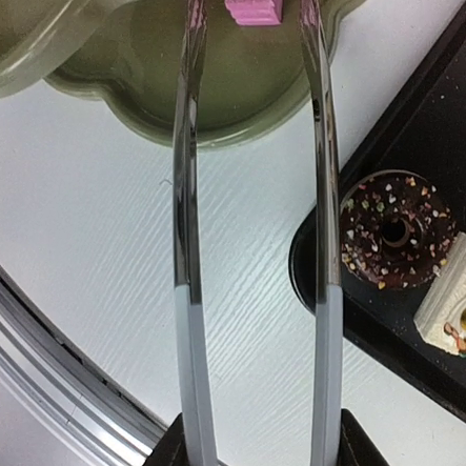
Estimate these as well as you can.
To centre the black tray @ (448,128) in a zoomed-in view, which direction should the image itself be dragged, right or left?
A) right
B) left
B)
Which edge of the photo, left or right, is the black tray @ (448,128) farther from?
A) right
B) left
B)
